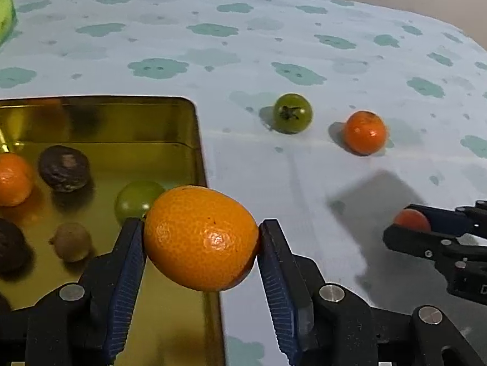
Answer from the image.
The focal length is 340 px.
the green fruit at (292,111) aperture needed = 36 mm
